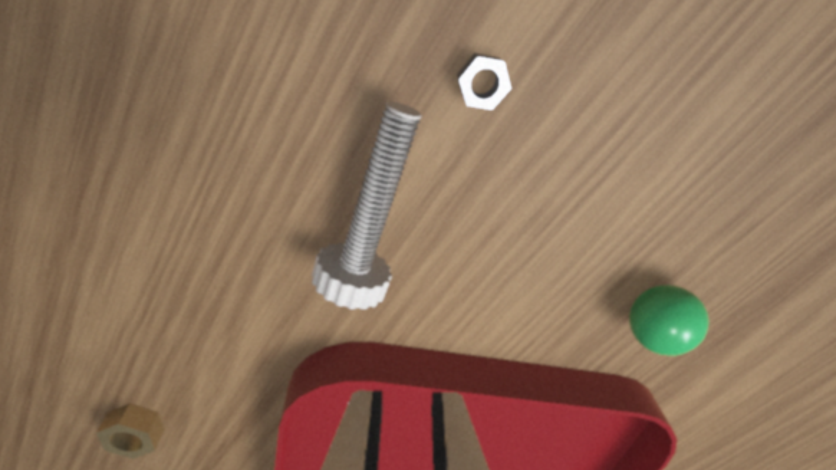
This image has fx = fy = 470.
### How far do I need to slide sideways to line up with the ball? No need to be exact.
Right by 14 cm

### Are the gripper fingertips closer than 9 cm to the nut near <494, 91>? Yes or no?
No

### Do we move right or left to line up with the nut near <131, 423>?
Left

### How far ahead of the fingertips, along the approach axis, is the ball? No need to be exact.
11 cm

### How far is the nut near <131, 423> from where the picture was taken? No need to be exact.
30 cm

### Along the approach vector, what's the offset from the TCP to the tray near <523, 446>? No need to be exact.
14 cm

### How far forward until the jaws are level with the bolt? No need to be exact.
11 cm

### Determine the left-right offset of the tray from the fingertips. No need to be exact.
Right by 8 cm

